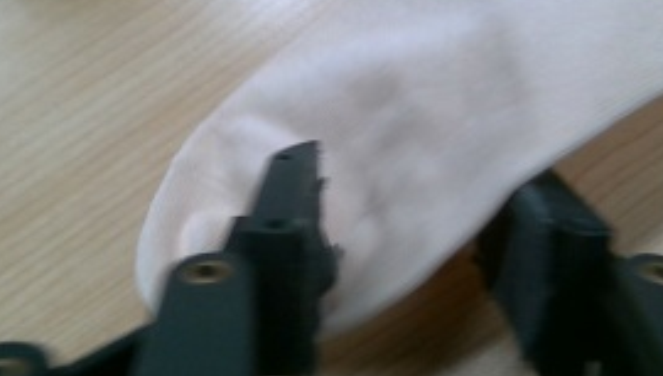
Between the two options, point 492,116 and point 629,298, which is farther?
point 492,116

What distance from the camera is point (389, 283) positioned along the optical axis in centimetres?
9.5

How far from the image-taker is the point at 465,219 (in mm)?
90

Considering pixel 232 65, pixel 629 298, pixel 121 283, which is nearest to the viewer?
pixel 629 298

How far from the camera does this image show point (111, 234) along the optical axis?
0.471 feet

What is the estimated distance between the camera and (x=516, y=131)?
9.2cm

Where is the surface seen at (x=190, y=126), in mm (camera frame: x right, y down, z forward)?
(-40, -18, 154)

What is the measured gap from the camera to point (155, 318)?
0.06 m

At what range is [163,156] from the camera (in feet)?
0.50

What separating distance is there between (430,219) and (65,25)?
16.6 cm

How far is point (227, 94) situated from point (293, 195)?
8.1 centimetres

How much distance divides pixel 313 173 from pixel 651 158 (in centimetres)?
7.5

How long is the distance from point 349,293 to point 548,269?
0.120ft

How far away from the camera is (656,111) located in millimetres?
117

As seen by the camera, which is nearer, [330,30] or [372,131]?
[372,131]

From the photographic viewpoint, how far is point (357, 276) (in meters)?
0.10

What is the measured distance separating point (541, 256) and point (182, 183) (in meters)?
0.08

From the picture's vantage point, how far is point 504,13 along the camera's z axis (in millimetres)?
103

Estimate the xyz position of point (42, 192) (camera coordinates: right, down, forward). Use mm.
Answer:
(-84, 1, 158)

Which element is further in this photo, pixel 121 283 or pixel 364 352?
pixel 121 283

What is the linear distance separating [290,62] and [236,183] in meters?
0.04

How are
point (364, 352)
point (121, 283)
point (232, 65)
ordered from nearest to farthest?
1. point (364, 352)
2. point (121, 283)
3. point (232, 65)

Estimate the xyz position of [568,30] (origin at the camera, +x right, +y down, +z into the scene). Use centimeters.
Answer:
(4.5, -3.0, 9.8)
